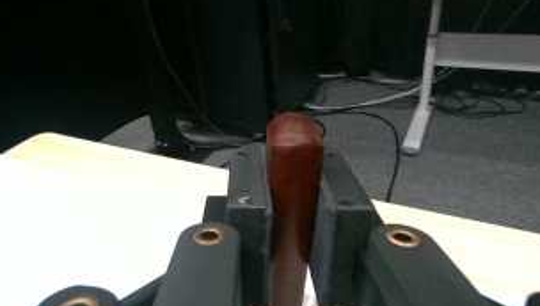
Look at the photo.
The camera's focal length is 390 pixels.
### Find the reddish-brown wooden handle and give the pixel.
(293, 200)

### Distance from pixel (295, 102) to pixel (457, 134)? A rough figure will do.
roughly 2 feet

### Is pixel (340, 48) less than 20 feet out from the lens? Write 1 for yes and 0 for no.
1

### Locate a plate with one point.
I don't see any plate in this image.

